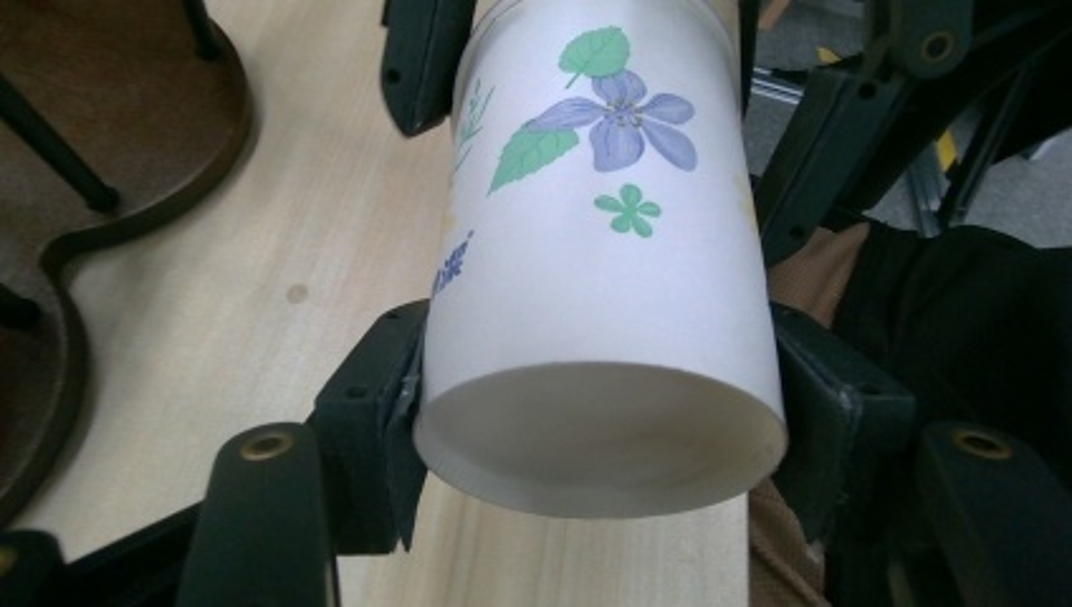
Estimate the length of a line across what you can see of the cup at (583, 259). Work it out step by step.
True span: about 4.3 cm
Opposite edges: (443, 259), (762, 259)
Span in pixels = 762 - 443 = 319 px
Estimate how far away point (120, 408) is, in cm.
14.6
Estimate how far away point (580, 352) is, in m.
0.06
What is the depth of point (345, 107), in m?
0.20
